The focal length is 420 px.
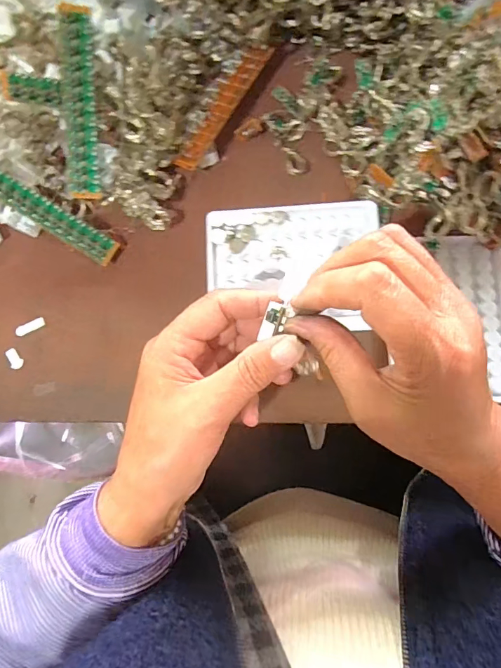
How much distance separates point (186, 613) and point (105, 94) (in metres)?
0.356

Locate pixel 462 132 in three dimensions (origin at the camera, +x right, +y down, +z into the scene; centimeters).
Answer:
(15.3, -14.5, 30.3)

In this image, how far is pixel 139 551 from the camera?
0.243 m

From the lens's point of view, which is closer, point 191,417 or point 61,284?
point 191,417

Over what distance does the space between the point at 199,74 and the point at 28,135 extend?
15.3cm

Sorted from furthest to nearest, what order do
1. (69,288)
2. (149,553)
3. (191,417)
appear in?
(69,288) > (149,553) > (191,417)

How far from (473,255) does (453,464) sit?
7.57 inches

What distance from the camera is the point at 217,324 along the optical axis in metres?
0.242

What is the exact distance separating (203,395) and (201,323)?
4.1cm

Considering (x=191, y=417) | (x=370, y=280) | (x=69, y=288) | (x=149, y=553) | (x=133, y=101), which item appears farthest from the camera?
(x=69, y=288)

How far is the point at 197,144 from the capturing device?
0.344m

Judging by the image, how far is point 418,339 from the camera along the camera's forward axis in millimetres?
171

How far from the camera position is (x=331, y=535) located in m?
0.377

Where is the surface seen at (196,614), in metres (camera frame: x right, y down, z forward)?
(-0.029, 0.154, 0.231)

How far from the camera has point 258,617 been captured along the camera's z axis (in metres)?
0.254

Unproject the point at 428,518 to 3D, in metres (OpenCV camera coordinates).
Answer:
(0.130, 0.135, 0.308)

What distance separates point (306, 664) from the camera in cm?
23.2

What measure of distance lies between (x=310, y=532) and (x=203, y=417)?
226 mm

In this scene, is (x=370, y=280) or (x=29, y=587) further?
(x=29, y=587)

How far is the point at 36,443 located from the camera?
793 millimetres

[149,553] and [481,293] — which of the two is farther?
[481,293]

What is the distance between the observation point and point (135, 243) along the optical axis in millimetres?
359

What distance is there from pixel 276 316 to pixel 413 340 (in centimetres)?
8.2
